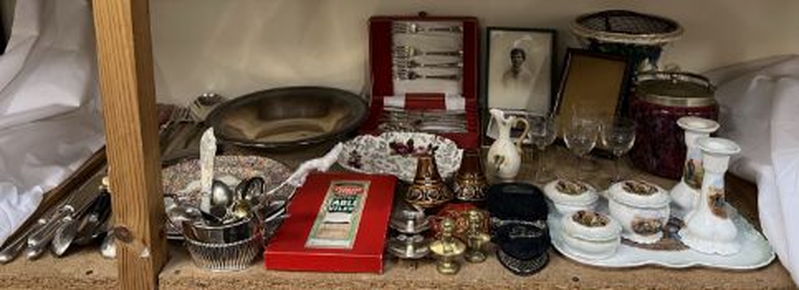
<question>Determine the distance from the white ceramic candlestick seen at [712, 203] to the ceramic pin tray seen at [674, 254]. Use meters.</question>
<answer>0.082 meters.</answer>
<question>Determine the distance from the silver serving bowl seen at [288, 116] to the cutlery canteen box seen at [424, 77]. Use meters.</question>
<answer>0.228 meters.</answer>
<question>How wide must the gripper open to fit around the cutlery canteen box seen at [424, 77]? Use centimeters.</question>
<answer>18.2 centimeters.</answer>
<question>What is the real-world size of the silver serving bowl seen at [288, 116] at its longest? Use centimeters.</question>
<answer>24.9 centimeters.</answer>
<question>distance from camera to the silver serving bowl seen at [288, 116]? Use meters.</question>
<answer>1.975 meters.</answer>
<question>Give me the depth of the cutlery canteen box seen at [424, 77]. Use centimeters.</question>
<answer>198.5 centimeters.</answer>
